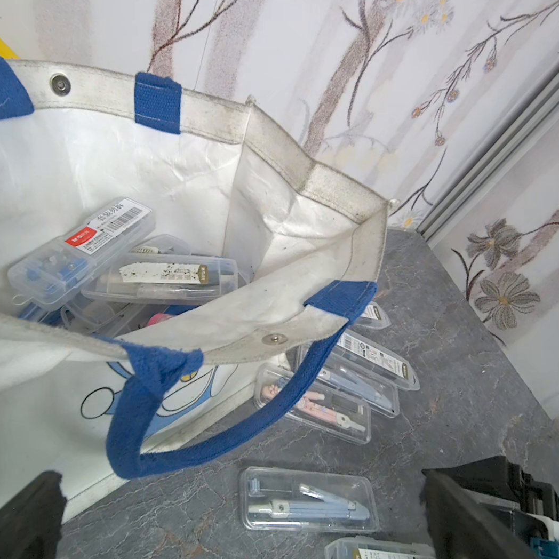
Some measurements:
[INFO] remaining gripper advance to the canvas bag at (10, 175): 176 mm.
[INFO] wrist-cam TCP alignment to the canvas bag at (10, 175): 151 mm to the left, 43 mm up.
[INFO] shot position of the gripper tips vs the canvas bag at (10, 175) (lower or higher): Lower.
